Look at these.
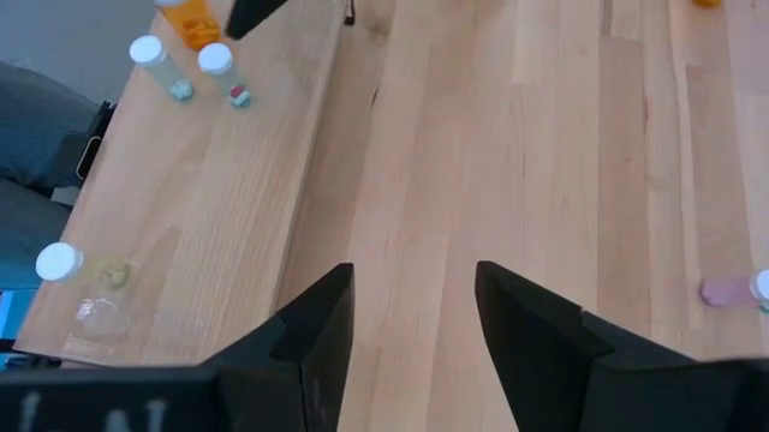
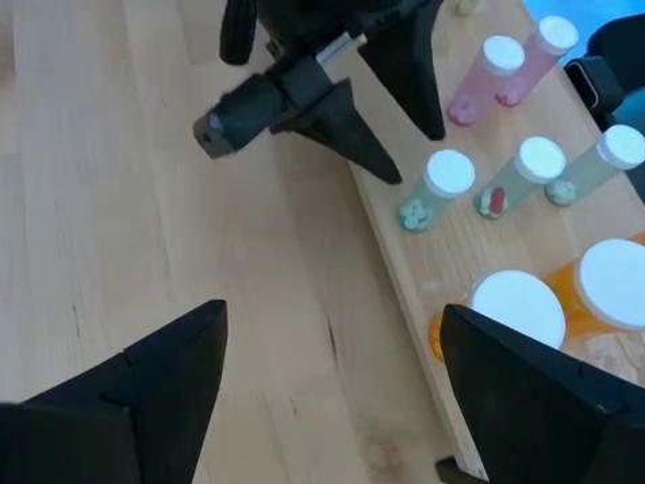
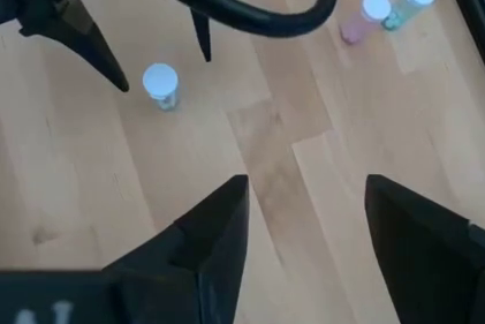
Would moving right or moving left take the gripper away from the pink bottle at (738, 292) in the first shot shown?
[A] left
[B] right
A

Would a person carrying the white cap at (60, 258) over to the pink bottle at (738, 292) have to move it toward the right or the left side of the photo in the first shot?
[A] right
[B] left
A

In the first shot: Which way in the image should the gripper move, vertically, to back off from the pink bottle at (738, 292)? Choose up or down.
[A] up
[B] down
A

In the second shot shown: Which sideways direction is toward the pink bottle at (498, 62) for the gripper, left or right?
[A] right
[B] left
A

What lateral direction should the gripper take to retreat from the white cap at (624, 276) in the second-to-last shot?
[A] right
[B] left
B

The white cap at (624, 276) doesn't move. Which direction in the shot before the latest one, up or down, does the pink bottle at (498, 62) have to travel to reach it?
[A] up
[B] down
B

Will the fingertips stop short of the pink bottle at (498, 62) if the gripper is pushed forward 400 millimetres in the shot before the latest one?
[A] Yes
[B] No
B

